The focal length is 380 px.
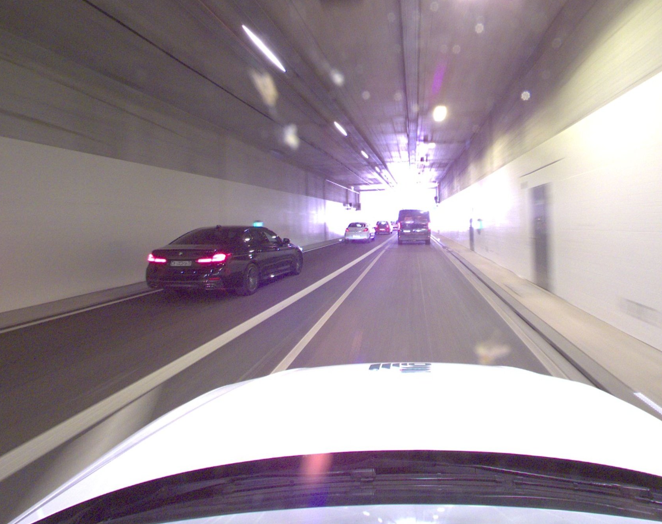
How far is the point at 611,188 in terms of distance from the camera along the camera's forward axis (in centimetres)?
450

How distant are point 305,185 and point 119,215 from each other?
14.4 m

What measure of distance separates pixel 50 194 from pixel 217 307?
4.03 metres

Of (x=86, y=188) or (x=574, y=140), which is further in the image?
(x=86, y=188)

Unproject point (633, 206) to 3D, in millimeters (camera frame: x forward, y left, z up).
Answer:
(4057, -3672, 638)

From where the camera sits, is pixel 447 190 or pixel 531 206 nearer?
pixel 531 206

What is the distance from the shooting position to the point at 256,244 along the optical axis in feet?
29.4

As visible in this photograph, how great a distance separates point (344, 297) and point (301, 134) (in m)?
9.32

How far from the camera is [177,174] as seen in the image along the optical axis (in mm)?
12057

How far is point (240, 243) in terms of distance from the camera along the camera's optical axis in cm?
849

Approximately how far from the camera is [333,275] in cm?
1121

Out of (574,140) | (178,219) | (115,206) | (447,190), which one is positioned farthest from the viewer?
(447,190)

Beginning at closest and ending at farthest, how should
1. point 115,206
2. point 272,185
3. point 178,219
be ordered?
point 115,206 → point 178,219 → point 272,185

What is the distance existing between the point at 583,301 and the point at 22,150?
33.6 feet

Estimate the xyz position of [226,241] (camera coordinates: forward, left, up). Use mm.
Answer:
(8132, 2020, 455)

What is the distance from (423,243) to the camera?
23.4 metres

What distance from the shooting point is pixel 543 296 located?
6888mm

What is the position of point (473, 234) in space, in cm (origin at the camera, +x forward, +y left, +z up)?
(1668, -657, 122)

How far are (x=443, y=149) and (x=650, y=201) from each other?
15665 mm

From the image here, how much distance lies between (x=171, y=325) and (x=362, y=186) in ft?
111

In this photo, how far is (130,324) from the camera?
6.83 metres

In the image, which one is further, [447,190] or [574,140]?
[447,190]

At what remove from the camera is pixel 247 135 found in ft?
50.4
